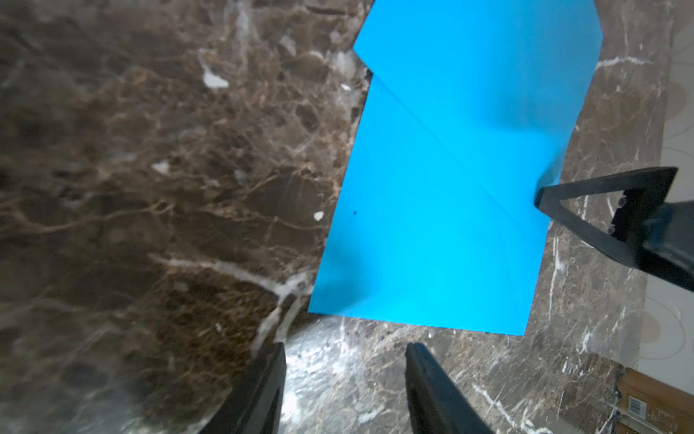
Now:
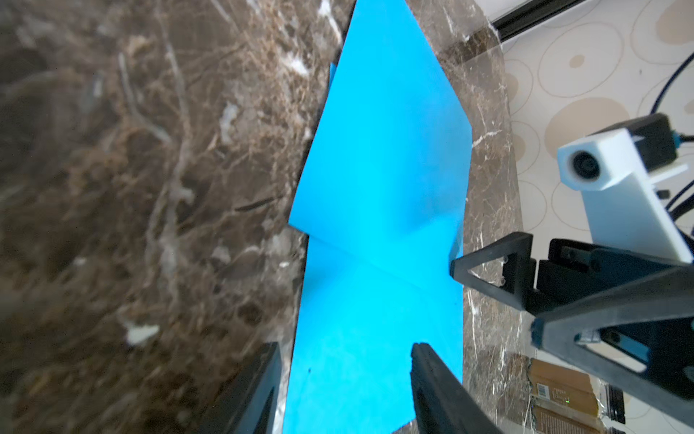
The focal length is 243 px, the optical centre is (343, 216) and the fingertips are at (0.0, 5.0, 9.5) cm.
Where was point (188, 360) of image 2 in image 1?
[249, 127]
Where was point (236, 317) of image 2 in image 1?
[294, 113]
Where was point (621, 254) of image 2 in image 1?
out of view
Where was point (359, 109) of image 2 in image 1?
out of view
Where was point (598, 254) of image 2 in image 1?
out of view
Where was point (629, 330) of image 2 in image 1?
out of view
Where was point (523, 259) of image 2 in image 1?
[651, 200]
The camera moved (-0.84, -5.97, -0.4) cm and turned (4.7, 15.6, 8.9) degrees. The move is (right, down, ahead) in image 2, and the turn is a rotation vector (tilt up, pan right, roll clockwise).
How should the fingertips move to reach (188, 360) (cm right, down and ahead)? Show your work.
In image 1: (249, 127)
Lens distortion: small
Corrected for the turn = (249, 127) rotated by (-4.7, -15.6, -8.9) degrees = (152, 159)
Shift in y = 159 - 360 = -201 px
Pixels from centre = 159 - 216 = -57 px
Depth = (focal length × move down - pixels from centre × move ahead) / shift = (243 × (-5.97) - (-57) × (-0.4)) / (-201) = (-1450.71 - 22.8) / (-201) = -1473.51 / (-201) = 7.3 cm
Right of the camera ≈ -4.7 cm
Down from the camera ≈ 4.0 cm
From the fingertips = (right, down, depth) - fingertips = (-4.7, 4.0, 7.3) - (0.0, 5.0, 9.5) = (-4.7, -1.0, -2.2) cm
Between the fingers? no
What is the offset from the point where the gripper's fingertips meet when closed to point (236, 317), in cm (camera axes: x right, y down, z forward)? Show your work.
In image 1: (294, 113)
Lens distortion: small
Corrected for the turn = (294, 113) rotated by (-4.7, -15.6, -8.9) degrees = (206, 141)
Shift in y = 141 - 317 = -176 px
Pixels from centre = 141 - 216 = -75 px
Depth = (focal length × move down - pixels from centre × move ahead) / shift = (243 × (-5.97) - (-75) × (-0.4)) / (-176) = (-1450.71 - 30) / (-176) = -1480.71 / (-176) = 8.4 cm
Right of the camera ≈ -3.7 cm
Down from the camera ≈ 3.2 cm
From the fingertips = (right, down, depth) - fingertips = (-3.7, 3.2, 8.4) - (0.0, 5.0, 9.5) = (-3.7, -1.8, -1.1) cm
Between the fingers? no
